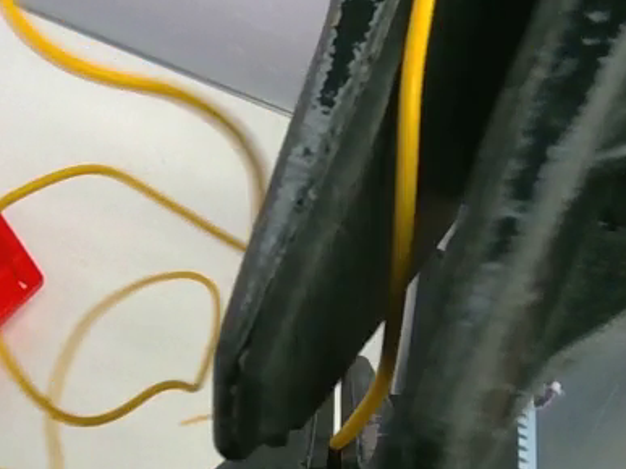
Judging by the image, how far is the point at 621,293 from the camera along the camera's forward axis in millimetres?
90

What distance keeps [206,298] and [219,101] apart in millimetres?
257

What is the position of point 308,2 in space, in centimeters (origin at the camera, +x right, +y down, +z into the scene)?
(-0.4, -24.2, 75.0)

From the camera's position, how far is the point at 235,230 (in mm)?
616

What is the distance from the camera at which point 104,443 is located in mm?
451

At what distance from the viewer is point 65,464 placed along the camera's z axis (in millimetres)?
435

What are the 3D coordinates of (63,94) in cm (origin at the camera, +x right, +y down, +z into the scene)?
(-23.0, -12.9, 66.9)

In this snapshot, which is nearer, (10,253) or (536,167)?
(536,167)

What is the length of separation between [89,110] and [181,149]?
9.0 cm

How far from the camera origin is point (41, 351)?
1.586ft

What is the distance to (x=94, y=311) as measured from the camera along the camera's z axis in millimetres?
518

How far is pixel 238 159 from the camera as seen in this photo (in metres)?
0.68

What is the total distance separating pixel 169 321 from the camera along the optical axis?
0.53 meters

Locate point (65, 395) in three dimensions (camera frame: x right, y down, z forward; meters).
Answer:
(-0.164, 0.107, 0.466)

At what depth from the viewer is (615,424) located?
0.60 metres

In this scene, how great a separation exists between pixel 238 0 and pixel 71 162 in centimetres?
27.3

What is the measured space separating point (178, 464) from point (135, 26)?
532 millimetres

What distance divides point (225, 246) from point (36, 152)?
0.18 metres
